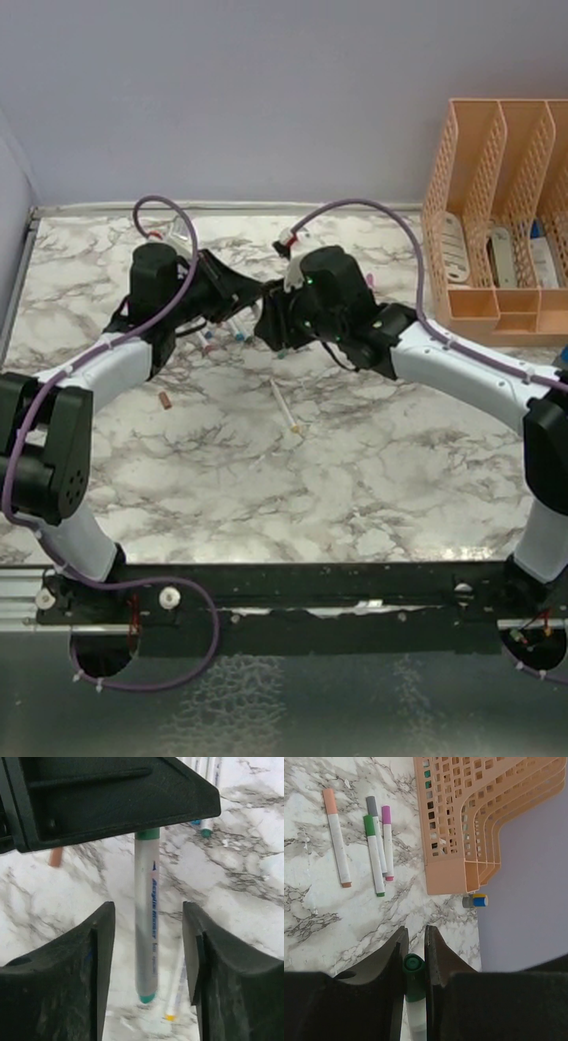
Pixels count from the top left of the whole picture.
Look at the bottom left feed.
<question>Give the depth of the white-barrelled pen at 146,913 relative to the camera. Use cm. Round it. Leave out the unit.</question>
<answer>14</answer>
